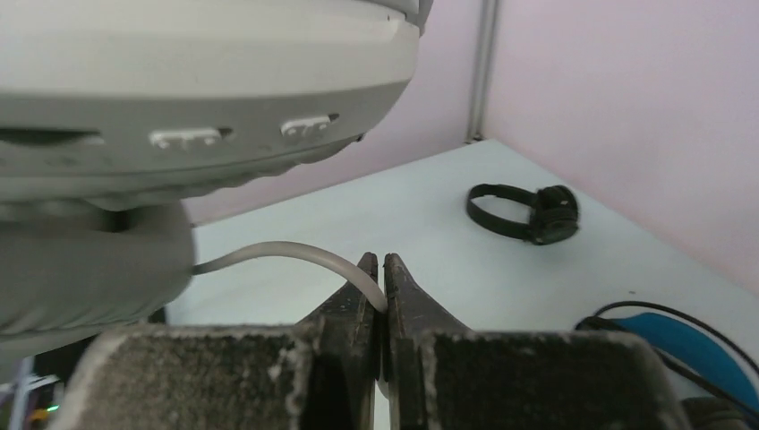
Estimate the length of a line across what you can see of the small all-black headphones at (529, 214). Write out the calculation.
True size ≈ 15.8 cm
Opposite edges: (467, 213), (578, 216)
Apparent size = sqrt((578 - 467)^2 + (216 - 213)^2) = 111 px
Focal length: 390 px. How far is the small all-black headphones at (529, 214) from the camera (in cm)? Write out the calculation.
Distance from the camera = focal length * true size / apparent size = 390 * 15.8 / 111 = 55.5 cm
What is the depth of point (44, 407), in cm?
41.2
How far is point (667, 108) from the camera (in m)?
0.54
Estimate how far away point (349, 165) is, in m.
0.82
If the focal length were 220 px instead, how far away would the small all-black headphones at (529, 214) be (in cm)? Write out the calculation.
Distance from the camera = focal length * true size / apparent size = 220 * 15.8 / 111 = 31.3 cm
